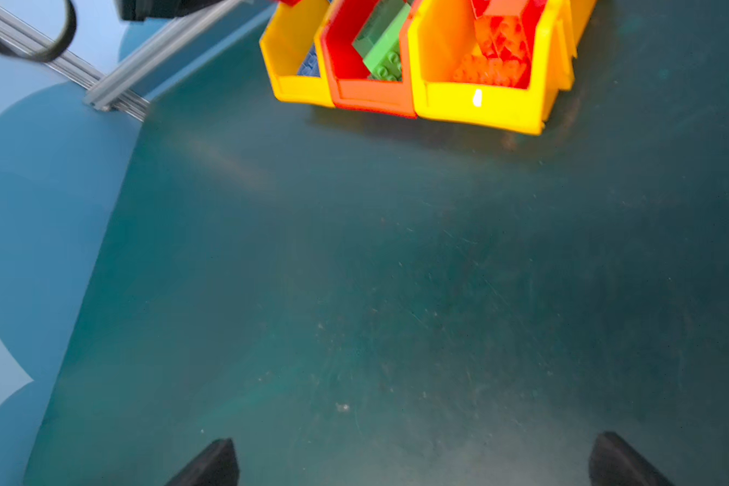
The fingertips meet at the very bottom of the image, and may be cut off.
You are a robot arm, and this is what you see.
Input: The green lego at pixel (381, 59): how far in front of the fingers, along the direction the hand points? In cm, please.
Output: approximately 33.1 cm
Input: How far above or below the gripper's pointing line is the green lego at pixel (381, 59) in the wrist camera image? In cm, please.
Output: up by 8.5 cm
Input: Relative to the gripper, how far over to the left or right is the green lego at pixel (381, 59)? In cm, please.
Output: left by 1.0 cm
